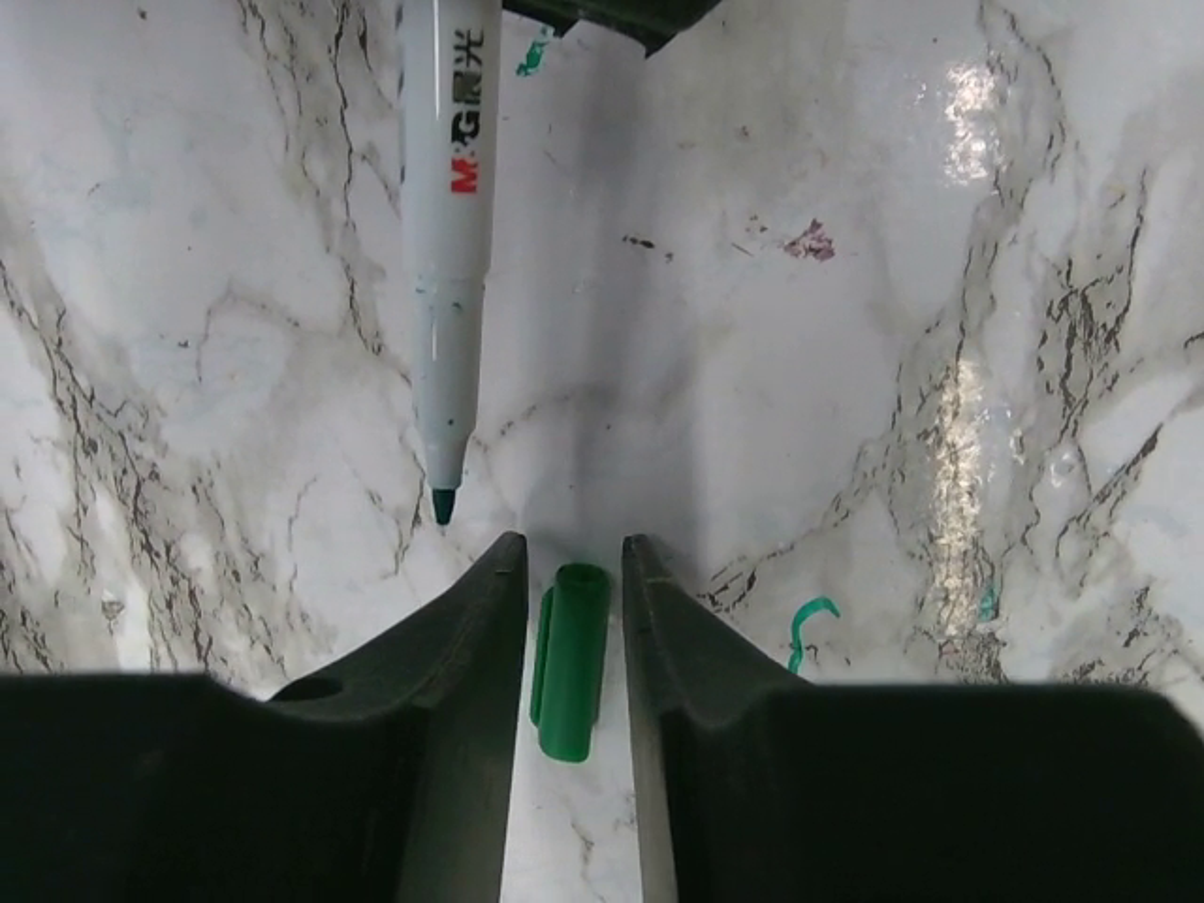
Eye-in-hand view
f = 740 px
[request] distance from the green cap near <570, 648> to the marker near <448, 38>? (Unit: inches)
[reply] Best guess: 4.6 inches.
